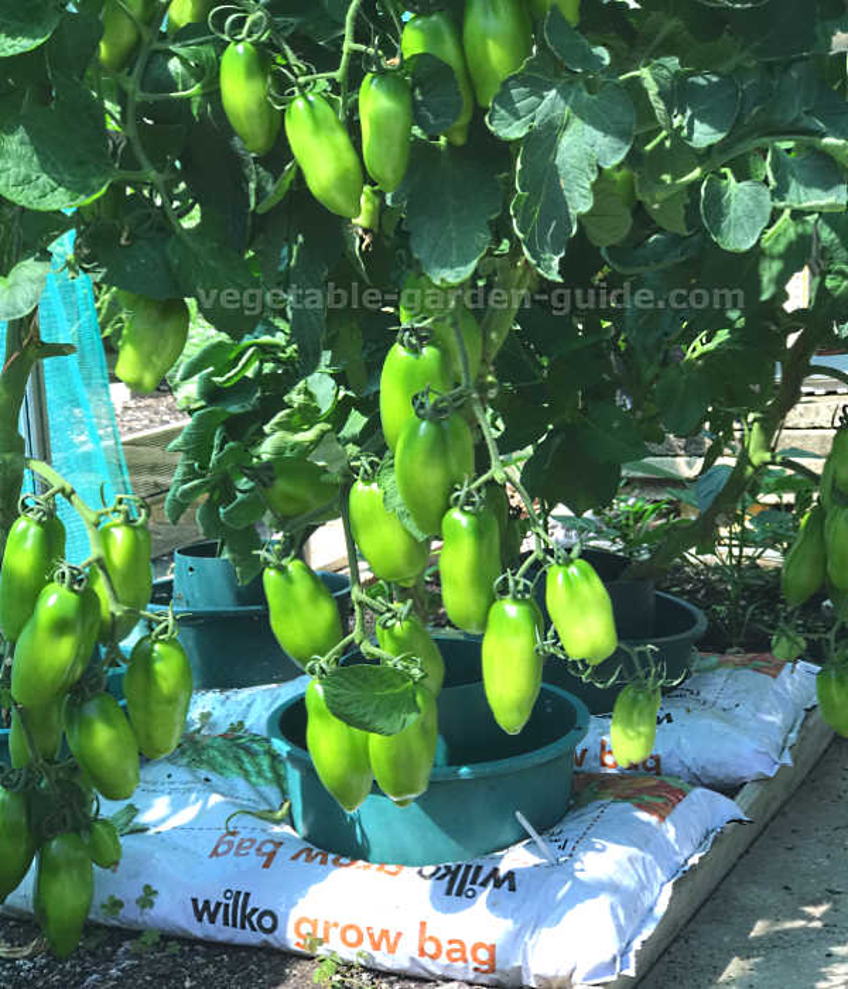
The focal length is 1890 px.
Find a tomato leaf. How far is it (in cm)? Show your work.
Pixel: (455, 211)
Edge pixels: (450, 284), (451, 147)
Span in the image = √((451 − 450)² + (284 − 147)²) = 137 px
True span ≈ 9.1 cm
Distance = focal length × true span / span in the image = 1890 × 9.1 / 137 = 125.5 cm
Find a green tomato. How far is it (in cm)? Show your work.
Pixel: (512, 660)
Edge pixels: (510, 733), (515, 598)
Span in the image = √((515 − 510)² + (733 − 598)²) = 135 px
True span ≈ 9.3 cm
Distance = focal length × true span / span in the image = 1890 × 9.3 / 135 = 130.2 cm
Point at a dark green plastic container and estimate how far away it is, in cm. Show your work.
Pixel: (454, 784)
Edge pixels: (293, 813), (573, 759)
Span in the image = √((573 − 293)² + (813 − 759)²) = 285 px
True span ≈ 29.0 cm
Distance = focal length × true span / span in the image = 1890 × 29.0 / 285 = 192.3 cm
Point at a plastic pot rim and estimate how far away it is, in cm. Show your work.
Pixel: (461, 769)
Edge pixels: (266, 732), (577, 743)
Span in the image = √((577 − 266)² + (743 − 732)²) = 311 px
True span ≈ 31.1 cm
Distance = focal length × true span / span in the image = 1890 × 31.1 / 311 = 189.0 cm
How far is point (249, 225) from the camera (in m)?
1.324
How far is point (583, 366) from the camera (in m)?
1.877
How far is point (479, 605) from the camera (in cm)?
129.9
